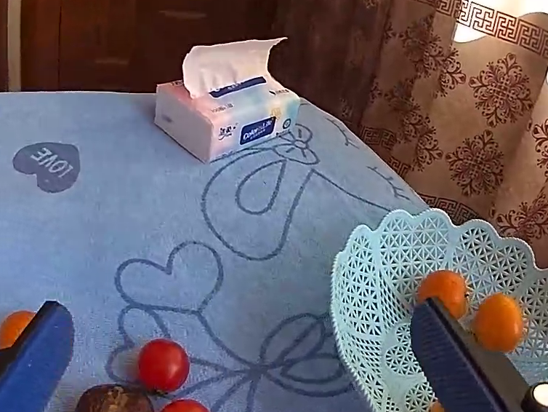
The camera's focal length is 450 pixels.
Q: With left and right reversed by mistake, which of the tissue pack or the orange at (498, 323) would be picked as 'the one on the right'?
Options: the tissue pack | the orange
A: the tissue pack
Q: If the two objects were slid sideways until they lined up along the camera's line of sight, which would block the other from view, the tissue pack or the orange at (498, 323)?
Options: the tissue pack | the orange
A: the orange
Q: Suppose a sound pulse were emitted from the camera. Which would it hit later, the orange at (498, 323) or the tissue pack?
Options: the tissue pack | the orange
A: the tissue pack
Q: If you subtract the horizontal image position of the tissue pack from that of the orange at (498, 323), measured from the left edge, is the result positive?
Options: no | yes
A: yes
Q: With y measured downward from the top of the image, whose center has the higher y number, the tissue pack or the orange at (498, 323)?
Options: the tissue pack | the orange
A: the orange
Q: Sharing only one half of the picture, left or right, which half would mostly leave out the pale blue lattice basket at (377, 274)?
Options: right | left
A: left
